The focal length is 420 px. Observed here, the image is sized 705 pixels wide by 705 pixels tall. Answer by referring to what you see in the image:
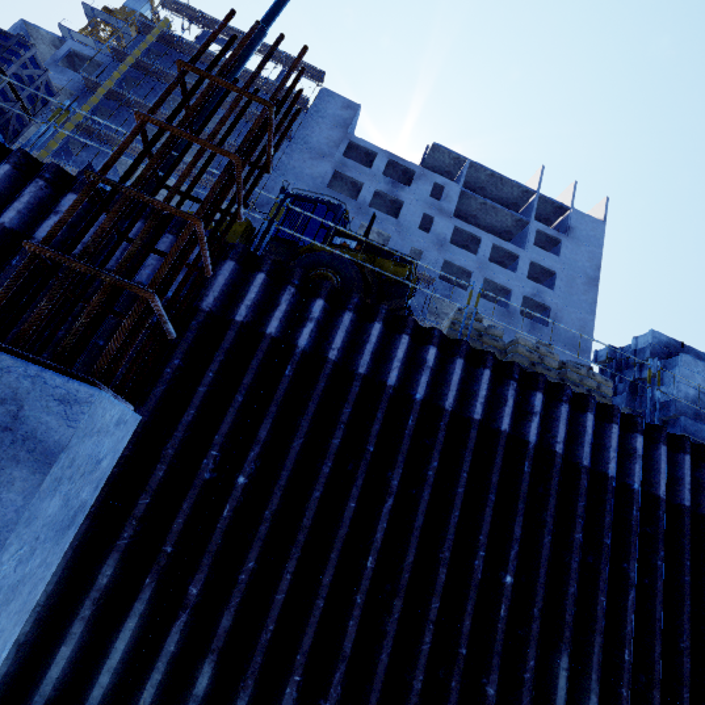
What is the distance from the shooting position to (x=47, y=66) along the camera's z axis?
33.9 meters

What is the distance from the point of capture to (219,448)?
575cm

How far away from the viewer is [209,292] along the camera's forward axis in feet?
20.9

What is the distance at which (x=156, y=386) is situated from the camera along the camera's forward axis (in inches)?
228

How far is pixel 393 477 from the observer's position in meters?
6.11

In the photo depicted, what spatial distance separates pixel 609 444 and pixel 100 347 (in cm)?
805

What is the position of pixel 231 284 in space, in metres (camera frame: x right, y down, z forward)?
(-1.86, -1.07, 6.55)

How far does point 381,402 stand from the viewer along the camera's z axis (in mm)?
6409

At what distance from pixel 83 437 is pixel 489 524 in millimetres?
5938

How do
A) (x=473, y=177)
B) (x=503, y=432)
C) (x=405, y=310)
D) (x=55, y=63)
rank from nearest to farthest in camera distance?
(x=503, y=432) < (x=405, y=310) < (x=55, y=63) < (x=473, y=177)

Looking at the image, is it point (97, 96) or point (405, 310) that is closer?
point (405, 310)

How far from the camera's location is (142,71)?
35.5 metres

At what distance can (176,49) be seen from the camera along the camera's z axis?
3695cm

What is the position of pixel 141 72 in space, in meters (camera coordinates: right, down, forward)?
(-18.12, -24.10, 35.68)

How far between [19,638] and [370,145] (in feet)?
135

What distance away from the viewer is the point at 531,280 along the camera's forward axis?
1661 inches

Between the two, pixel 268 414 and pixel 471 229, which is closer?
pixel 268 414

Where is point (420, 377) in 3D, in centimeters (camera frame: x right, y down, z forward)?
(110, 39, 668)

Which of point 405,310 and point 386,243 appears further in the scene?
point 386,243

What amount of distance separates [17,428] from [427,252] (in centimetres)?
3705

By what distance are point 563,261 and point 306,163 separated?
26.0m

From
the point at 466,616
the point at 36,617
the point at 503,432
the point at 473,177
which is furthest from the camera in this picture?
the point at 473,177

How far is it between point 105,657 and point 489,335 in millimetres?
7553
